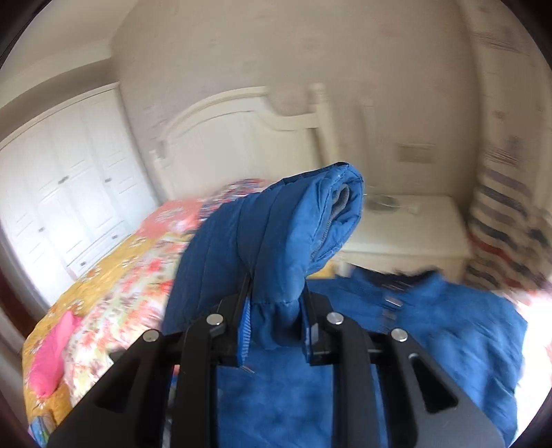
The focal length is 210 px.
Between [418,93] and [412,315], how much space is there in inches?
31.60

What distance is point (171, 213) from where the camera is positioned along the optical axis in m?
1.242

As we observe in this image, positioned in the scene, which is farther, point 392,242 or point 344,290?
point 392,242

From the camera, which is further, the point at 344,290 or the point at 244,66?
the point at 244,66

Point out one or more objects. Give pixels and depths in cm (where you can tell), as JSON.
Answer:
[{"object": "striped curtain", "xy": [503, 221]}, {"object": "white nightstand", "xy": [407, 227], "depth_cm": 63.7}, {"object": "white headboard", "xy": [241, 131], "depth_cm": 102.1}]

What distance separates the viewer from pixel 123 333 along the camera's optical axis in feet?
1.059

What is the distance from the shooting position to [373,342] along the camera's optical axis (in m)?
0.069

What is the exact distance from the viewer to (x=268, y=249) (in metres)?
0.110

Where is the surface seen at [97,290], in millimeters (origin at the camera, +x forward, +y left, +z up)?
(760, 901, -321)

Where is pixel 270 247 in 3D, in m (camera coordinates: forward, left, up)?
(0.110, 0.003, -0.011)

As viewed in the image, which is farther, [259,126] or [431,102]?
[259,126]

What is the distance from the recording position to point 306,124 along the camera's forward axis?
849 millimetres

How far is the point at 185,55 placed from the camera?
0.901m

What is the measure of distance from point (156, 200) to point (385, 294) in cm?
205.6

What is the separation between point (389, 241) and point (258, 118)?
0.800 m

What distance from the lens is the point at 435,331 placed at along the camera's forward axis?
0.188 m

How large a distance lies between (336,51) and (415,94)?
36.0cm

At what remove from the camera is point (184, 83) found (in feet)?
3.377
